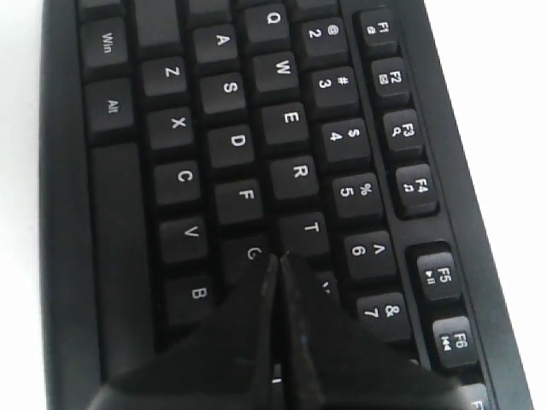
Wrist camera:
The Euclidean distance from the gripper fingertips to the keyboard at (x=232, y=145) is 53 millimeters.
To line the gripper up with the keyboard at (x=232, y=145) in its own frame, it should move 15 millimeters to the left and 38 millimeters up.
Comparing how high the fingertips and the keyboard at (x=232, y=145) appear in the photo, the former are lower.
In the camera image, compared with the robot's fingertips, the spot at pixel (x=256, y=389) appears lower.
